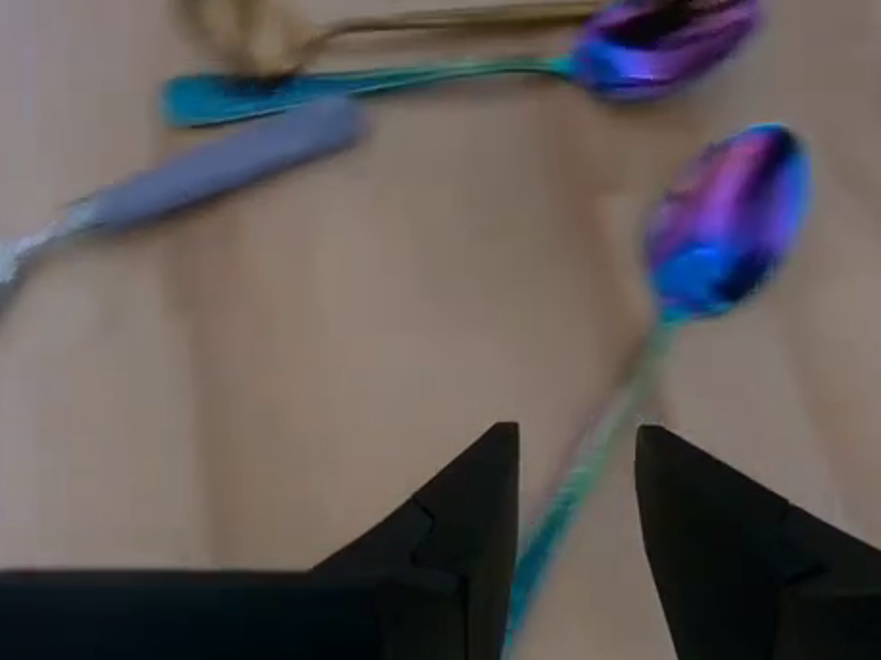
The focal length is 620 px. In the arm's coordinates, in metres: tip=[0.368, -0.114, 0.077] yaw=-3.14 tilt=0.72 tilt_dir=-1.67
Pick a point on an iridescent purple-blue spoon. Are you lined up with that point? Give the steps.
Iridescent purple-blue spoon: at (726, 223)
Where the gripper would land, going straight down: (543, 511)
Gap right in the picture ~ 0.054 m
Gap up in the picture ~ 0.083 m
Picture right, in the arm's axes = (cos(yaw), sin(yaw)) = (cos(-3.14), sin(-3.14)) = (-1.000, -0.002)
Picture up, in the arm's axes = (-sin(yaw), cos(yaw)) = (0.002, -1.000)
Move = gap right * picture right + gap up * picture up = 0.054 * (-1.000, -0.002) + 0.083 * (0.002, -1.000) = (-0.054, -0.083) m
Target = tip + move = (0.368, -0.114) + (-0.054, -0.083) = (0.314, -0.197) m
Length of the move = sqrt((-0.054)**2 + (-0.083)**2) = 0.099 m
Lined up (within 0.02 m)? 0.099 >= 0.02, so no
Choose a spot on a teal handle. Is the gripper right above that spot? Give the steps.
Teal handle: at (206, 98)
Where the gripper would land, going straight down: (543, 511)
Gap right in the picture ~ -0.114 m
Gap up in the picture ~ 0.131 m
Picture right, in the arm's axes = (cos(yaw), sin(yaw)) = (cos(-3.14), sin(-3.14)) = (-1.000, -0.002)
Picture up, in the arm's axes = (-sin(yaw), cos(yaw)) = (0.002, -1.000)
Move = gap right * picture right + gap up * picture up = -0.114 * (-1.000, -0.002) + 0.131 * (0.002, -1.000) = (0.114, -0.131) m
Target = tip + move = (0.368, -0.114) + (0.114, -0.131) = (0.482, -0.245) m
Length of the move = sqrt(0.114**2 + (-0.131)**2) = 0.174 m
Lined up (within 0.02 m)? 0.174 >= 0.02, so no
